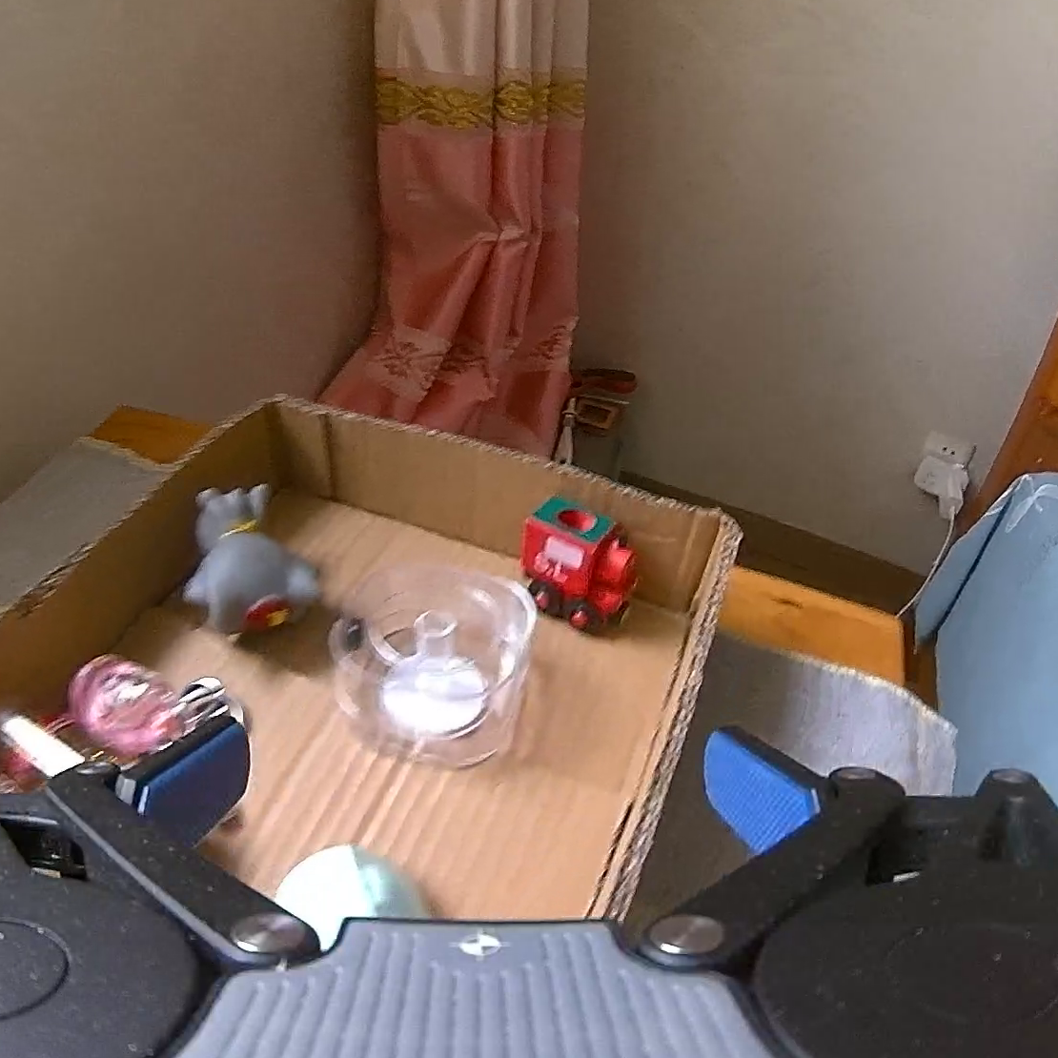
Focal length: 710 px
To protect a centred gripper from the grey toy animal, on which side should a bumper pad go, right or left? -> left
After trading the spots of the red toy train and the grey toy animal, which way would the red toy train have moved in the picture, right or left? -> left
